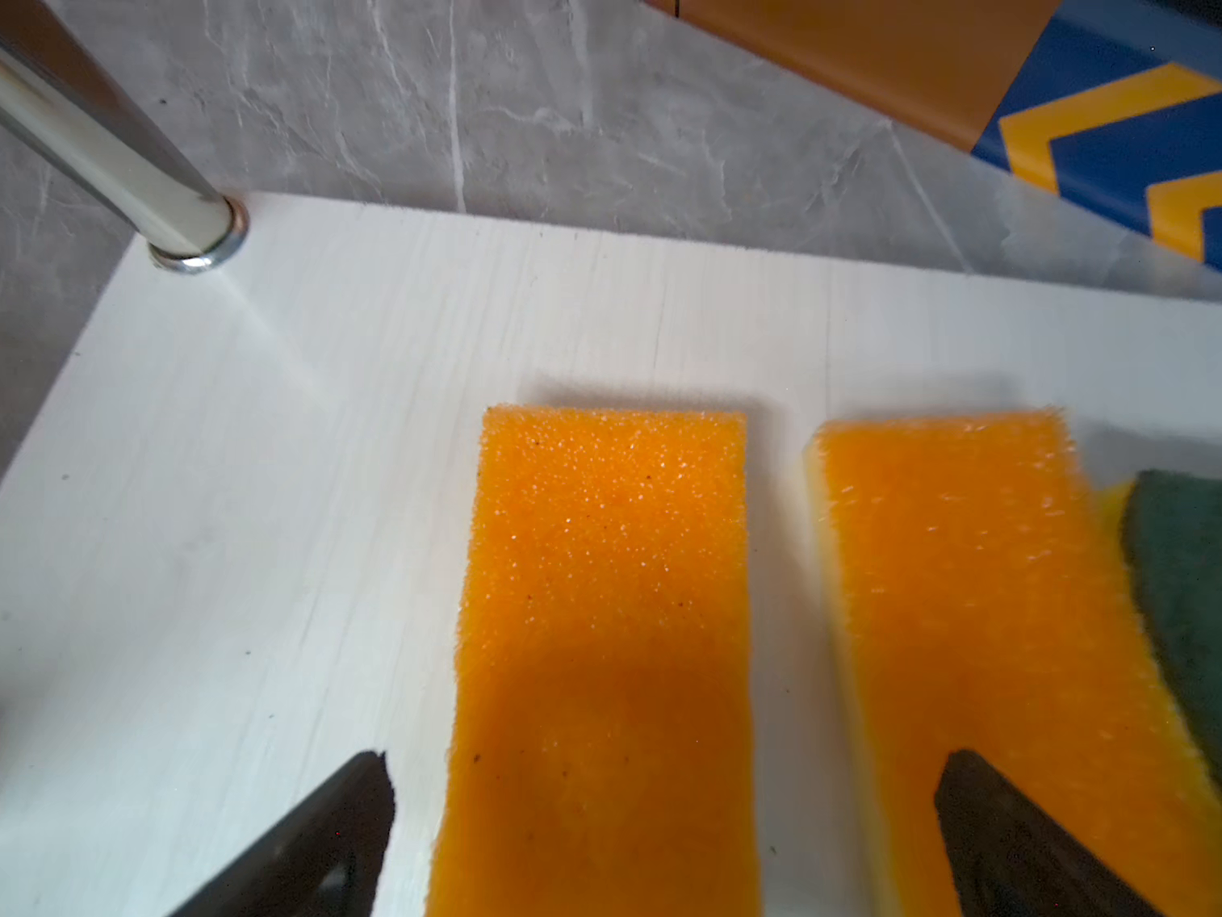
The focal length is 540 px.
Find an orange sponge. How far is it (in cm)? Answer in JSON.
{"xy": [596, 862], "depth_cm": 11.3}
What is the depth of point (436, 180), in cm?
27.8
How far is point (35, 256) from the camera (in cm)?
25.6
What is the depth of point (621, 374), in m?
0.17
